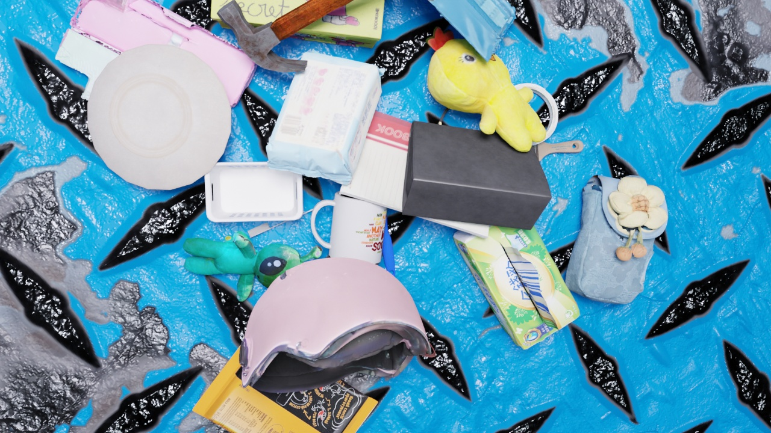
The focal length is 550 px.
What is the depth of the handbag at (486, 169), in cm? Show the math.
Edges: (405, 170), (549, 187)
Actual size ≈ 20.0 cm
Size in pixels = √((549 − 405)² + (187 − 170)²) = 145 px
Distance = focal length × actual size ÷ size in pixels = 550 × 20.0 ÷ 145 = 75.9 cm
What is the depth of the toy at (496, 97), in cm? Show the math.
Edges: (432, 55), (550, 134)
Actual size ≈ 19.5 cm
Size in pixels = √((550 − 432)² + (134 − 55)²) = 142 px
Distance = focal length × actual size ÷ size in pixels = 550 × 19.5 ÷ 142 = 75.5 cm
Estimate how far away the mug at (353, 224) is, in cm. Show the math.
Edges: (310, 226), (385, 226)
Actual size ≈ 10.5 cm
Size in pixels = 385 − 310 = 75 px
Distance = focal length × actual size ÷ size in pixels = 550 × 10.5 ÷ 75 = 77.0 cm
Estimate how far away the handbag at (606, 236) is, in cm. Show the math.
Edges: (617, 179), (593, 300)
Actual size ≈ 18.3 cm
Size in pixels = √((617 − 593)² + (300 − 179)²) = 123 px
Distance = focal length × actual size ÷ size in pixels = 550 × 18.3 ÷ 123 = 81.8 cm
